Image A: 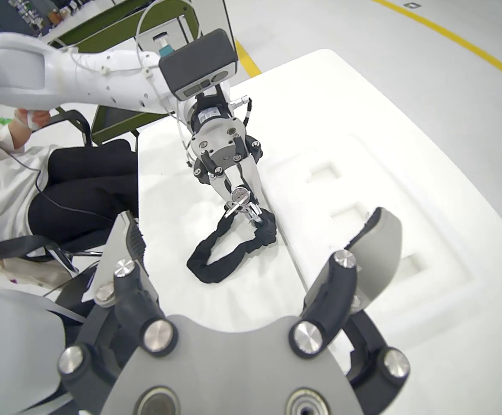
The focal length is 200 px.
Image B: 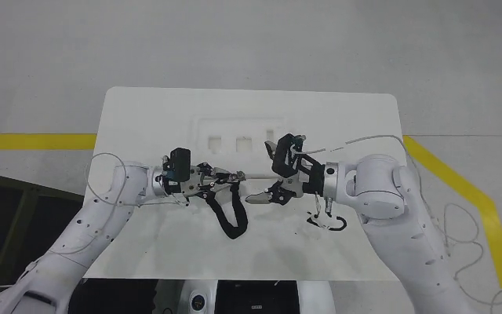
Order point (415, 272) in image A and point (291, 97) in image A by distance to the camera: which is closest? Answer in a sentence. Of point (415, 272) in image A and point (291, 97) in image A, the one in front from the camera's view is point (415, 272) in image A.
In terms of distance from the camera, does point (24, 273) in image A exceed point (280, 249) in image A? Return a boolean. True
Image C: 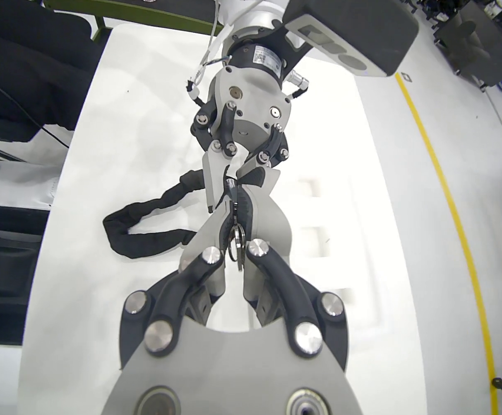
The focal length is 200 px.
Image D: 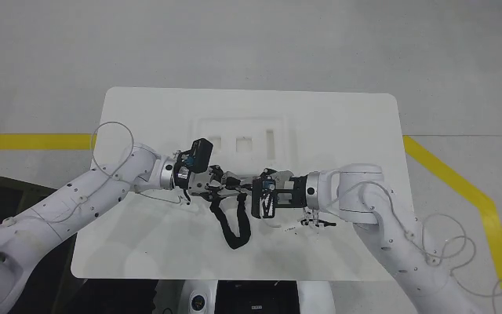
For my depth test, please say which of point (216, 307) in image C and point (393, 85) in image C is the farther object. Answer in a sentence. Between point (216, 307) in image C and point (393, 85) in image C, the more distant from the lens is point (393, 85) in image C.
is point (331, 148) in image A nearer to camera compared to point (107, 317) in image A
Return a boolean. False
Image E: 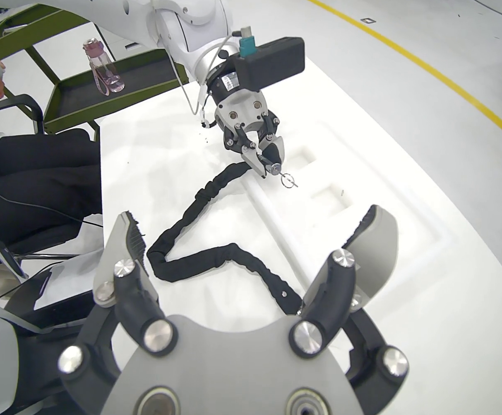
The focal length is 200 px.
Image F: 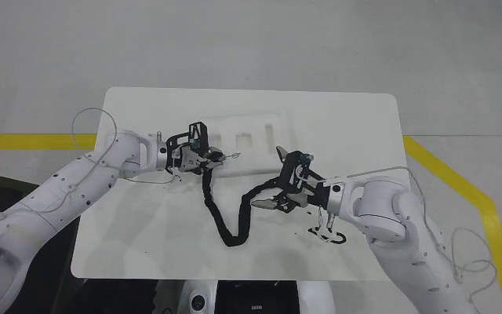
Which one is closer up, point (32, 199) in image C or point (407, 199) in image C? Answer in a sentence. Looking at point (32, 199) in image C and point (407, 199) in image C, the camera sits closer to point (32, 199) in image C.
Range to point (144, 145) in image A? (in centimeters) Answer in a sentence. Relative to the camera, point (144, 145) in image A sits at a depth of 53.6cm.
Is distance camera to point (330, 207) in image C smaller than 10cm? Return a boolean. False
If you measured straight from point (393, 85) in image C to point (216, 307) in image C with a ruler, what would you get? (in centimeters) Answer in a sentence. The 3D distance between point (393, 85) in image C and point (216, 307) in image C comes to 238.4cm.
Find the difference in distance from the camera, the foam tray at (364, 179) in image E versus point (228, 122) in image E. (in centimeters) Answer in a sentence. The front-to-back separation from point (228, 122) in image E back to the foam tray at (364, 179) in image E is 7.5cm.
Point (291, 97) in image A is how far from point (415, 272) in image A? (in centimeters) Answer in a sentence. The actual distance between point (415, 272) in image A and point (291, 97) in image A is close to 43.0cm.
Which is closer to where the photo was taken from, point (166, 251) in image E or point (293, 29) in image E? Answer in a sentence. Of point (166, 251) in image E and point (293, 29) in image E, the one in front from the camera's view is point (166, 251) in image E.
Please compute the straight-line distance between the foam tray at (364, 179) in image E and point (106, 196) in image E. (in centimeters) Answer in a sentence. From the foam tray at (364, 179) in image E to point (106, 196) in image E it is 51.0cm.
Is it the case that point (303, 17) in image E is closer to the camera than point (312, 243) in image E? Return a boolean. False
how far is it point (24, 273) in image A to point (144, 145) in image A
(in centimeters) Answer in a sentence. Measured in 3D, the distance from point (24, 273) in image A to point (144, 145) in image A is 62.1cm.
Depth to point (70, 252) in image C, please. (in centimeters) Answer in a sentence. From where the picture was taken, point (70, 252) in image C is about 25.0cm away.
